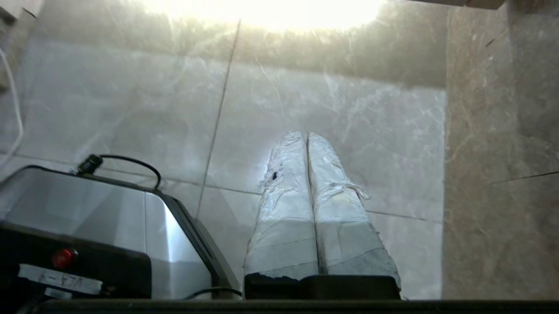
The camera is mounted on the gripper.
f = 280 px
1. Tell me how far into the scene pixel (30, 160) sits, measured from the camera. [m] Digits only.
0.641
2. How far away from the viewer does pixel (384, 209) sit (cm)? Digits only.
62.9
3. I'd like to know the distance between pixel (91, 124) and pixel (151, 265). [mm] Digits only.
433
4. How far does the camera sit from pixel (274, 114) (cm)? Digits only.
69.9
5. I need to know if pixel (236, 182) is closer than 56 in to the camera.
yes
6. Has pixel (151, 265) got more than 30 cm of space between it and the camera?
yes
